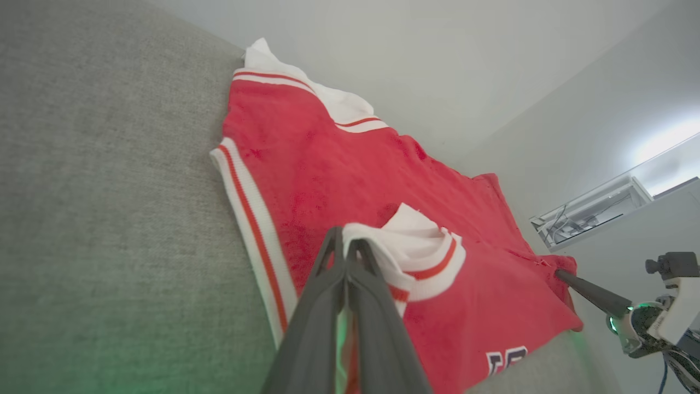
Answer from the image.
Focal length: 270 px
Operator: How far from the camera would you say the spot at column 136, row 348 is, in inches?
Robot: 3.5 inches
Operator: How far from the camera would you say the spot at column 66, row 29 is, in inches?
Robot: 5.9 inches
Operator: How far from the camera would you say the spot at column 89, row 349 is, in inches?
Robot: 3.3 inches
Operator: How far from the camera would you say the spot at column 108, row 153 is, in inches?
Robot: 4.8 inches
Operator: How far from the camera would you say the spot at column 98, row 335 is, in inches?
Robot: 3.4 inches
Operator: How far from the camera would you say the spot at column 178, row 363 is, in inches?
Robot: 3.7 inches
